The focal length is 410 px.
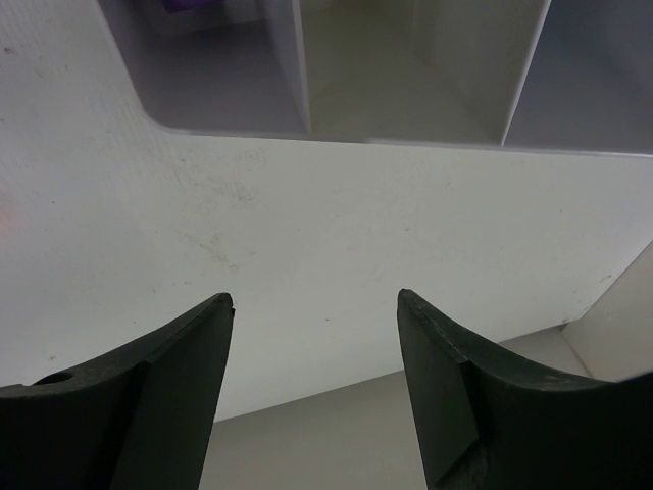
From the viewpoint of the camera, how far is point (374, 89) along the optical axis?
0.13 metres

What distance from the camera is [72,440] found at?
0.06 metres

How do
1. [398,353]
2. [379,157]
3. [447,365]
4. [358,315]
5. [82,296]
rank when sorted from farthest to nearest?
[398,353] > [358,315] > [82,296] > [379,157] > [447,365]

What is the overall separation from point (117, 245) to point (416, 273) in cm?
24.3

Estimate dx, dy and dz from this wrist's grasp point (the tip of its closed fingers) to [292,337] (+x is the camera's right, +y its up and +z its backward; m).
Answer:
(-0.030, -0.068, -0.243)

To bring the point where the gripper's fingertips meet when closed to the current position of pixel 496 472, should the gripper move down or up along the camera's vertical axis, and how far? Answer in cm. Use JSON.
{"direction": "down", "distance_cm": 1.8}

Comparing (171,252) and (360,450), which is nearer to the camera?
(171,252)

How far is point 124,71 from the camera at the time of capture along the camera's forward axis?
0.11 m

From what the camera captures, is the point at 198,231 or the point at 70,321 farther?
the point at 70,321

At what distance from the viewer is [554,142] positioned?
11.2 centimetres

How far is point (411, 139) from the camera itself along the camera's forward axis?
0.379 ft

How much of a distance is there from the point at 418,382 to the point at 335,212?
0.587 feet

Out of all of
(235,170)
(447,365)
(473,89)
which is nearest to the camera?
(447,365)

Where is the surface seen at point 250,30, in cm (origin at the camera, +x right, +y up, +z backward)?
(-3.0, 8.4, -15.4)

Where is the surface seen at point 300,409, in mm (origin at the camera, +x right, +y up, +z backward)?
(-38, -221, -550)

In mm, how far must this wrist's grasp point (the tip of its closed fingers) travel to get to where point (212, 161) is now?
116

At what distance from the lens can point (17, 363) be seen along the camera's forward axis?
1.018 ft

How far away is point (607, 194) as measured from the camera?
35.7cm

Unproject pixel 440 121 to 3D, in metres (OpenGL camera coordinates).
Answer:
(0.033, 0.037, -0.119)

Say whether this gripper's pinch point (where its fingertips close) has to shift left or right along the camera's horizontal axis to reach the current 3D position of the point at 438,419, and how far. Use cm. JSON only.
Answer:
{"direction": "right", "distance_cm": 3.1}

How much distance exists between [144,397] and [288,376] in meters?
0.39

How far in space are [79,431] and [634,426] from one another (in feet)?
0.23

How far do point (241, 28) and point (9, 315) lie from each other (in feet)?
0.82

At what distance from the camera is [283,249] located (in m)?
0.29

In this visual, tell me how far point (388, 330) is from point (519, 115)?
0.34 meters

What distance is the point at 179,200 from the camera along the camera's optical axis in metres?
0.24

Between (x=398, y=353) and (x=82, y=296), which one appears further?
(x=398, y=353)
